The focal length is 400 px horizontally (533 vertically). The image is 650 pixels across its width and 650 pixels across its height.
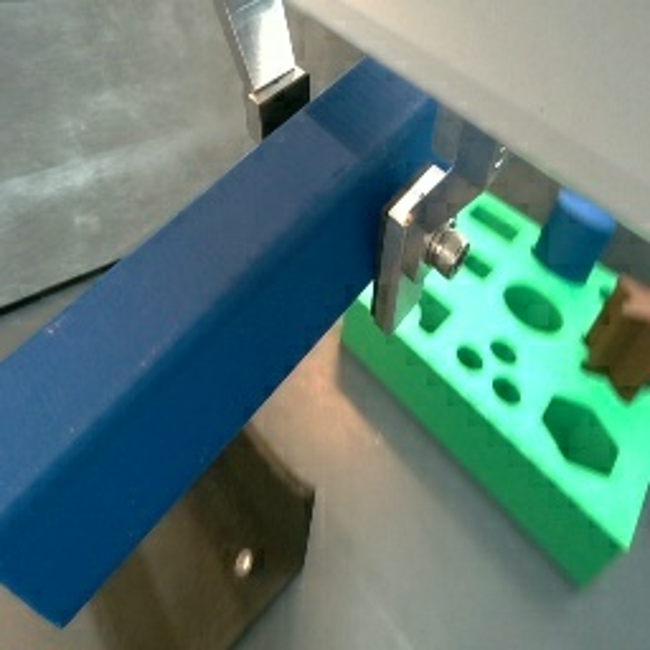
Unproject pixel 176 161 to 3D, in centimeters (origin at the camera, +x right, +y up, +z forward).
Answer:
(-15.4, 13.4, 43.1)

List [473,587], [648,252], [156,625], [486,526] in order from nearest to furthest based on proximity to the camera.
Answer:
[156,625] → [473,587] → [486,526] → [648,252]

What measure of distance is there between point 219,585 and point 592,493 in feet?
0.78

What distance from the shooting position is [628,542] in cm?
23.6

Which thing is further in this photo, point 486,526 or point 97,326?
point 486,526

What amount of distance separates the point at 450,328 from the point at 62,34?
42.3 cm

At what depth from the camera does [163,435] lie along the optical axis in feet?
0.35

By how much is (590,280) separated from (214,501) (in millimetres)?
380

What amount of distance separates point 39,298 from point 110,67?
0.19 meters

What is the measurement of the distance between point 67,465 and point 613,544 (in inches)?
11.43

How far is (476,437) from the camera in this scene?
0.29 m

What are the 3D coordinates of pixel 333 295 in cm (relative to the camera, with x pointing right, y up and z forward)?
(0.6, 0.7, 13.6)

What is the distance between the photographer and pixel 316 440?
12.22 inches

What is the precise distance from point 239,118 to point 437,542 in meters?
0.41

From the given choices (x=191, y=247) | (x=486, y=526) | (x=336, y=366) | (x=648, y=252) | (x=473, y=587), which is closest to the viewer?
(x=191, y=247)

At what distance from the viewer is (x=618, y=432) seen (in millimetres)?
282

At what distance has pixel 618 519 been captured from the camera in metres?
0.24

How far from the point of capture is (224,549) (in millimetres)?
249

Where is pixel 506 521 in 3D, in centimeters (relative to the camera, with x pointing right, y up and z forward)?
(13.9, -10.9, 28.9)

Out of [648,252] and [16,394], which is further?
[648,252]

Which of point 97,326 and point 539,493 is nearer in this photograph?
point 97,326

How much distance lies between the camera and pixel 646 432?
0.934ft

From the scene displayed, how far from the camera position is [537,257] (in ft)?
1.30
